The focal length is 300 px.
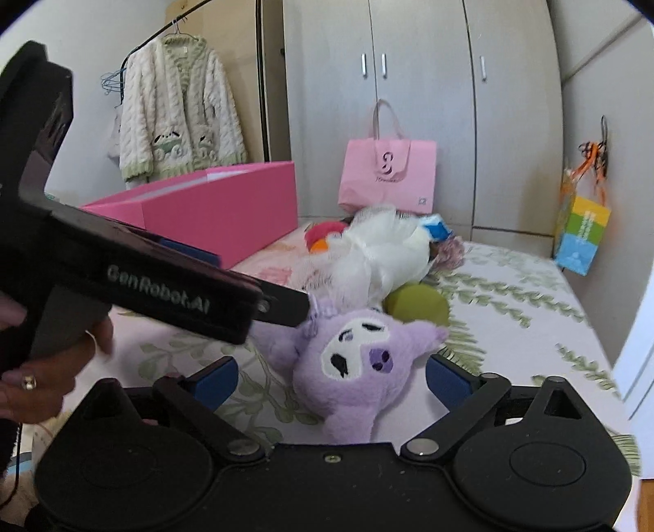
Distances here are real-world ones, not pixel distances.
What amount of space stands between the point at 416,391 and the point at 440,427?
0.12 m

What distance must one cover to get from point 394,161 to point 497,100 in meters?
0.46

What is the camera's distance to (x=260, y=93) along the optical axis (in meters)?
0.82

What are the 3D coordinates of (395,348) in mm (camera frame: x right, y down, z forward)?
(36, 32, 166)

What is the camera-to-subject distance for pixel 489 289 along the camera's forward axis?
283 mm

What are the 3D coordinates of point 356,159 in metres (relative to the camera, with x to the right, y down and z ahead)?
(0.087, -0.445, 0.969)

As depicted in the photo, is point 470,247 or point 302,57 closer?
point 470,247

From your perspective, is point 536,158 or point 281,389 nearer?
point 281,389

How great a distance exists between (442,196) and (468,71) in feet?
1.59

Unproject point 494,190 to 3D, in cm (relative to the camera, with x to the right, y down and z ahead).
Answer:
(58.4, -35.7, 93.7)

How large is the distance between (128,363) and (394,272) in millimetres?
213

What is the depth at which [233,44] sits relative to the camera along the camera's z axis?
3.401 feet

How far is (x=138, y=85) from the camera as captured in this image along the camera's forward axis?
75.3 cm

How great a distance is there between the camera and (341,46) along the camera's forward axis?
2.824 ft

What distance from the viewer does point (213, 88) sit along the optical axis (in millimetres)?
1011

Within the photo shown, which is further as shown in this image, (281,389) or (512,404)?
(281,389)

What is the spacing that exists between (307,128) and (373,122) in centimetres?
25.5

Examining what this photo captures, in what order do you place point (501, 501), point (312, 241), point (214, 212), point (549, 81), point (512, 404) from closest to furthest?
point (501, 501)
point (512, 404)
point (214, 212)
point (312, 241)
point (549, 81)

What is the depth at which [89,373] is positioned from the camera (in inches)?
7.17

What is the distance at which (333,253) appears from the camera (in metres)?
0.21

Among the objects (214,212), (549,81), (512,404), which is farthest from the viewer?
(549,81)

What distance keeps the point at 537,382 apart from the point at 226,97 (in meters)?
1.39

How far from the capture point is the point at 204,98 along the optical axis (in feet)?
3.32
